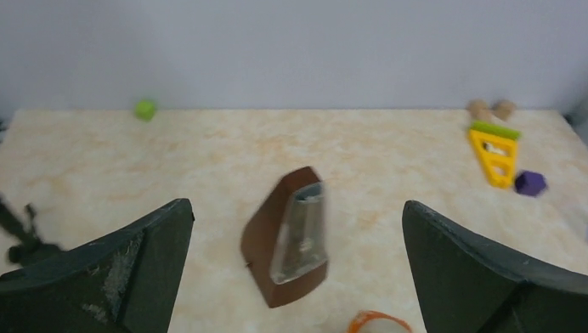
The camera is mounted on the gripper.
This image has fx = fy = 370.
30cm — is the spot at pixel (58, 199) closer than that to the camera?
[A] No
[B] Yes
[A]
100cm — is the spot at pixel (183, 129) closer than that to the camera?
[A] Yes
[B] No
[A]
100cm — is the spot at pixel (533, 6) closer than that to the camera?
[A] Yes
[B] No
[A]
